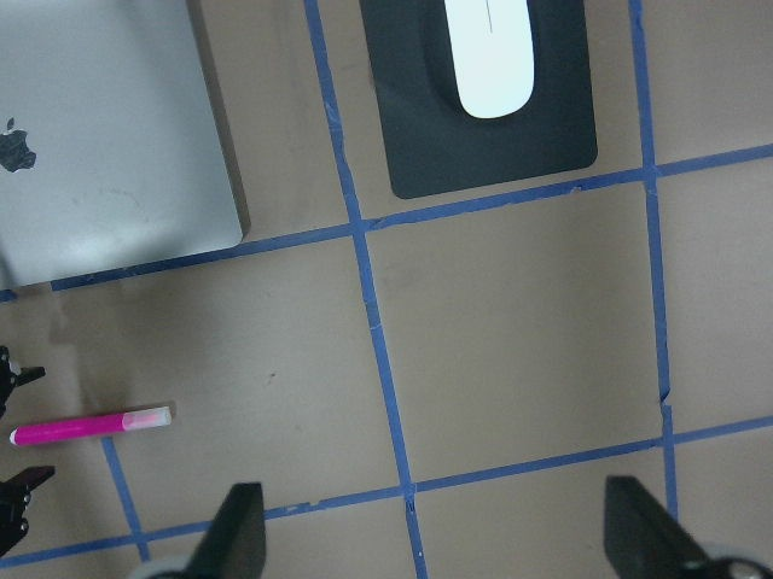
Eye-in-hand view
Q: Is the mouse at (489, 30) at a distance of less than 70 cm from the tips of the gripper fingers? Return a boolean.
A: True
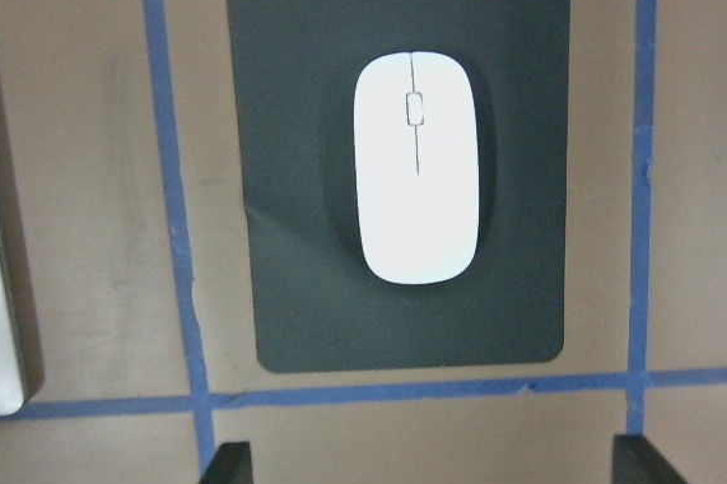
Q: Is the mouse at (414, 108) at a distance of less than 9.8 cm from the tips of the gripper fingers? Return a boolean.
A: False
